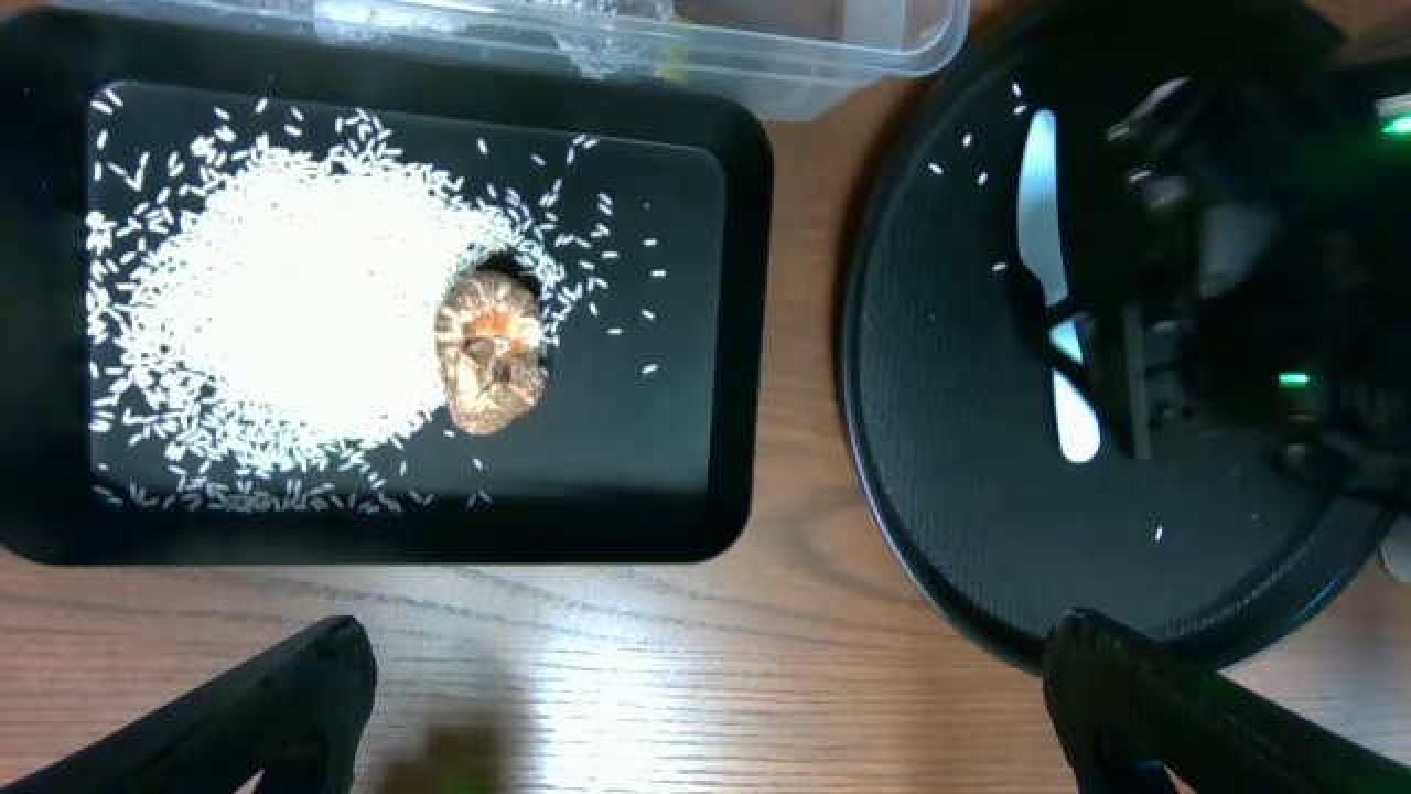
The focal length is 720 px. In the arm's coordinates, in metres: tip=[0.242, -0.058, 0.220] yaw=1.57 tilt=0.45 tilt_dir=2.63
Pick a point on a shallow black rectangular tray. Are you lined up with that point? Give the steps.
Shallow black rectangular tray: at (620, 470)
Going straight down, the gripper lands at: (590, 437)
Gap right in the picture ≈ 0.014 m
Gap up in the picture ≈ -0.016 m
Picture right, in the arm's axes = (cos(yaw), sin(yaw)) = (cos(1.57), sin(1.57)) = (0.001, 1.000)
Picture up, in the arm's axes = (-sin(yaw), cos(yaw)) = (-1.000, 0.001)
Move = gap right · picture right + gap up · picture up = 0.014 · (0.001, 1.000) + (-0.016) · (-1.000, 0.001) = (0.016, 0.014) m
New position = tip + move = (0.242, -0.058) + (0.016, 0.014) = (0.258, -0.044) m
Length of the move = √(0.016² + 0.014²) = 0.021 m
Lined up (within 0.02 m)? 0.021 ≥ 0.02, so no
